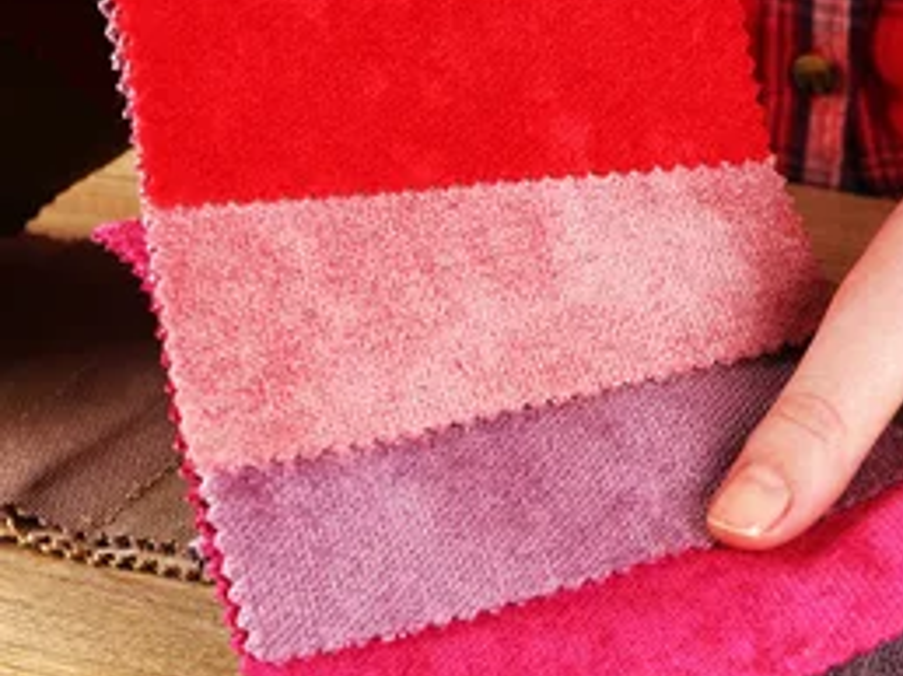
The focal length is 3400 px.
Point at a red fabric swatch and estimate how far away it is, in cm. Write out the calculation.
Position in the image: (435, 43)
Edges: (134, 64), (743, 29)
Size in pixels = √((743 − 134)² + (64 − 29)²) = 610 px
Real size ≈ 13.3 cm
Distance from the camera = focal length × real size ÷ size in pixels = 3400 × 13.3 ÷ 610 = 74.1 cm
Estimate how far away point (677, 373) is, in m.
0.727
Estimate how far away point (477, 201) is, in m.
0.731
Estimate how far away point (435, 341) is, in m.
0.709
